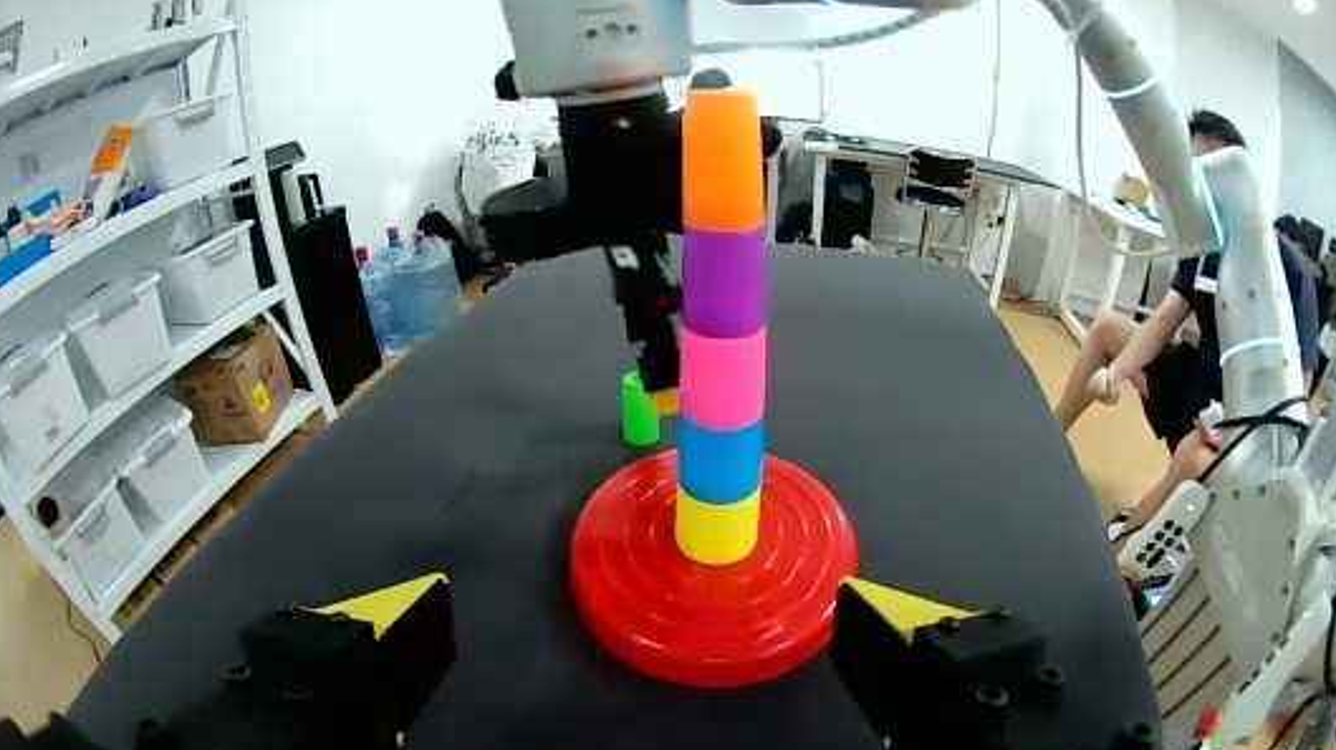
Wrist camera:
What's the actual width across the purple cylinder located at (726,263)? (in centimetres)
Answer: ~3.3 centimetres.
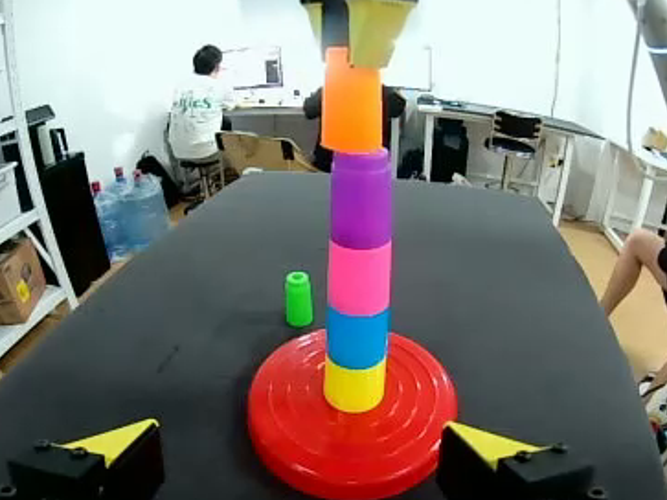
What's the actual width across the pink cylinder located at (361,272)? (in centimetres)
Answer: ~3.6 centimetres.
